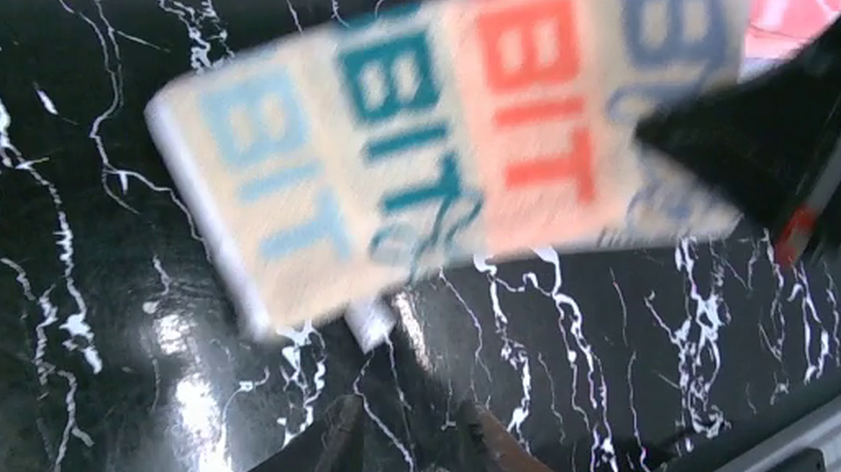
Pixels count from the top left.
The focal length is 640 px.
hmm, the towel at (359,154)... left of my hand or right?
left
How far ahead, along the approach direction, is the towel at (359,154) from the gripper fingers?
~16.4 centimeters
